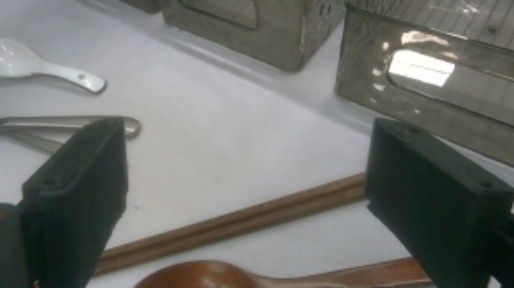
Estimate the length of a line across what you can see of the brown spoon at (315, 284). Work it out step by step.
True span: about 14.5 cm
Opposite edges: (135, 286), (425, 283)
Span in pixels = sqrt((425 - 135)^2 + (286 - 283)^2) = 290 px
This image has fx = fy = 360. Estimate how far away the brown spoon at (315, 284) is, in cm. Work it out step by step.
Depth = focal length * true span / span in pixels = 360 * 14.5 / 290 = 18.0 cm
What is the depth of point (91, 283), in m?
0.202
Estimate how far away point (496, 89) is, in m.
0.252
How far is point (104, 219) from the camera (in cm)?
8.2
